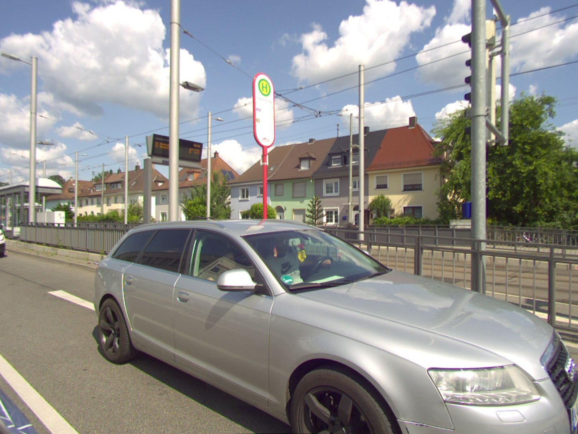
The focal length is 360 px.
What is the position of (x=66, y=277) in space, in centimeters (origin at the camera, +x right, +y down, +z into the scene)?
(-582, 154, 930)

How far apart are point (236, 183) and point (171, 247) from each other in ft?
136

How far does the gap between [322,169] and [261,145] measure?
32.3 metres

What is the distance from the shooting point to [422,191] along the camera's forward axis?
103 feet

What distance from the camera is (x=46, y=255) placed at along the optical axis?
45.0 ft

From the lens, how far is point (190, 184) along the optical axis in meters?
52.4

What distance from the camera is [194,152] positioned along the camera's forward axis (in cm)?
1084

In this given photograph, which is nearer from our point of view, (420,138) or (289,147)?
(420,138)

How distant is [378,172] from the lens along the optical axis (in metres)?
33.4

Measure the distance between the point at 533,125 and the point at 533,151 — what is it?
5.25 feet

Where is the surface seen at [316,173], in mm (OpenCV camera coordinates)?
(2896, -4525, 38219)

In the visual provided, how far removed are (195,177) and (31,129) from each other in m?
36.0

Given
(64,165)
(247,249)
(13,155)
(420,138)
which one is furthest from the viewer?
(420,138)

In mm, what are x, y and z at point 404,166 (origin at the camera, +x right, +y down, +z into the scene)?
(10148, -4309, 31904)

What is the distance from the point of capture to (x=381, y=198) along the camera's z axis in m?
28.4

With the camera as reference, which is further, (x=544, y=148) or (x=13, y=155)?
(x=13, y=155)

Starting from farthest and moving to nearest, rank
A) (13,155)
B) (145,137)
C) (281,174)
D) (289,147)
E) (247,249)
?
(289,147) → (281,174) → (13,155) → (145,137) → (247,249)

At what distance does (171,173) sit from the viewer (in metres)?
9.13

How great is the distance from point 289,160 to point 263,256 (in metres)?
40.2

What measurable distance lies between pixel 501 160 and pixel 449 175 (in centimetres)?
391

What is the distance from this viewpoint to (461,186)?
24.6m

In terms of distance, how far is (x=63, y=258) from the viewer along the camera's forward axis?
1277cm
